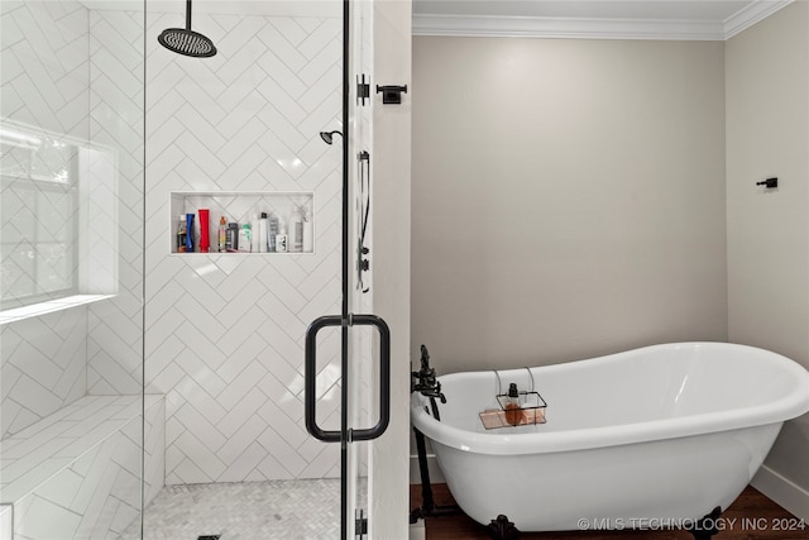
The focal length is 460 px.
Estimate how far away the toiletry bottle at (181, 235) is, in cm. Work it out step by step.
Opposite edges: (181, 214), (181, 252)
True span ~ 19.2 cm
Span in the image = 252 - 214 = 38 px
Distance = focal length * true span / span in the image = 460 * 19.2 / 38 = 232.4 cm
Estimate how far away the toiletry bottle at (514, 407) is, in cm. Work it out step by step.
Opposite edges: (509, 383), (518, 425)
True span ~ 19.8 cm
Span in the image = sqrt((518 - 509)**2 + (425 - 383)**2) = 43 px
Distance = focal length * true span / span in the image = 460 * 19.8 / 43 = 211.8 cm
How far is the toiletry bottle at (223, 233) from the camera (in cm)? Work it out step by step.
Opposite edges: (223, 215), (221, 252)
True span ~ 18.4 cm
Span in the image = sqrt((223 - 221)**2 + (252 - 215)**2) = 37 px
Distance = focal length * true span / span in the image = 460 * 18.4 / 37 = 228.8 cm
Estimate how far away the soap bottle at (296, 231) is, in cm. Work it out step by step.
Opposite edges: (296, 207), (295, 252)
True span ~ 23.4 cm
Span in the image = sqrt((296 - 295)**2 + (252 - 207)**2) = 45 px
Distance = focal length * true span / span in the image = 460 * 23.4 / 45 = 239.2 cm
